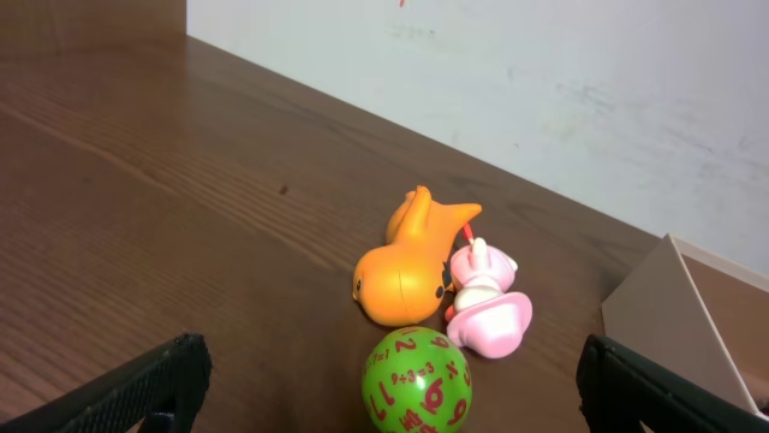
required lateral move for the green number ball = right
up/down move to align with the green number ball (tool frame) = down by 3.9 inches
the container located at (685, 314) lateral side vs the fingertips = right
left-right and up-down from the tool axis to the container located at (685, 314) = right by 8.5 inches, then down by 4.4 inches
